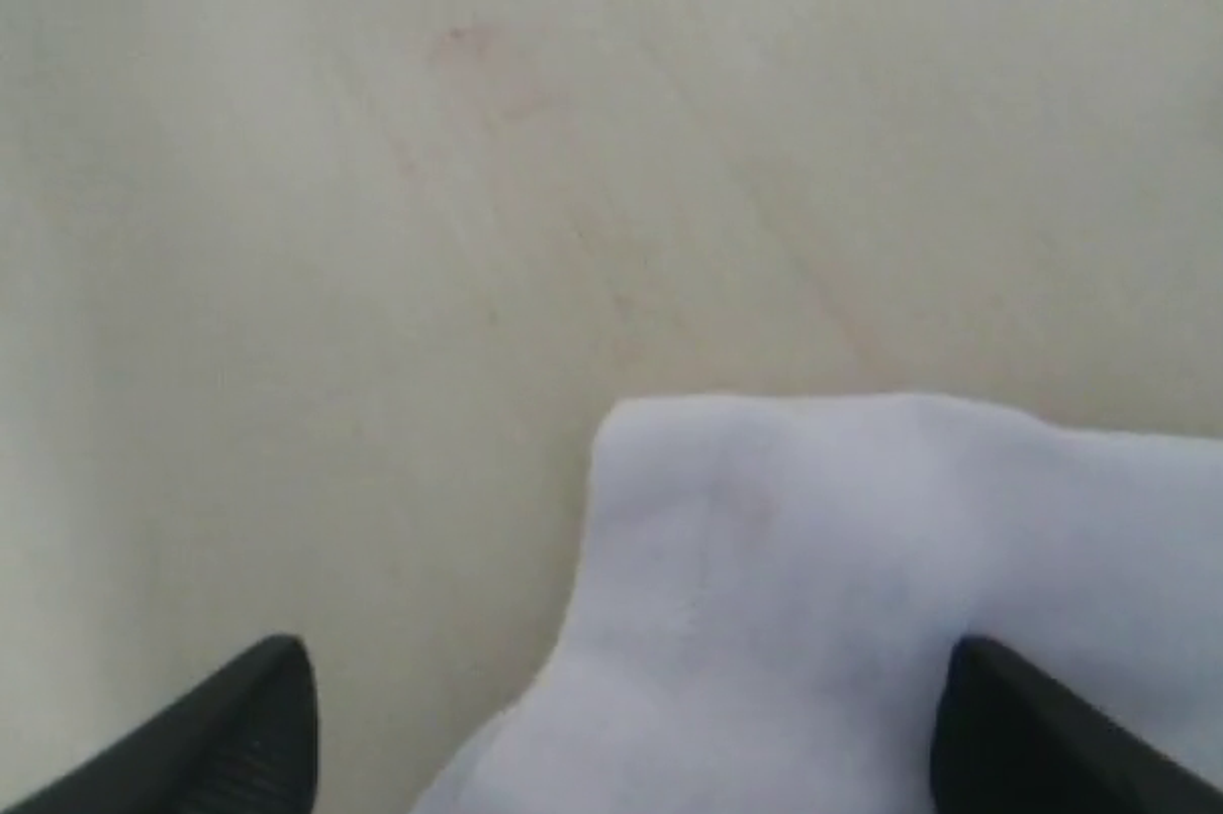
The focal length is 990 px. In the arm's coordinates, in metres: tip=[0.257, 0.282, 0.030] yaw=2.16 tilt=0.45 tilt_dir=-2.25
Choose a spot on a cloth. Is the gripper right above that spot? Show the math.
Cloth: pixel (698, 796)
Spot straight below the gripper: (645, 696)
Error right in the image ≈ 0.007 m
Error up in the image ≈ -0.011 m
Image right, in the arm's axes = (cos(yaw), sin(yaw)) = (cos(2.16), sin(2.16)) = (-0.556, 0.831)
Image up, in the arm's axes = (-sin(yaw), cos(yaw)) = (-0.831, -0.556)
Move = error right × image right + error up × image up = 0.007 × (-0.556, 0.831) + (-0.011) × (-0.831, -0.556) = (0.005, 0.012) m
Target = tip + move = (0.257, 0.282) + (0.005, 0.012) = (0.262, 0.294) m
Length of the move = √(0.005² + 0.012²) = 0.013 m
Lined up (within 0.02 m)? 0.013 < 0.02, so yes
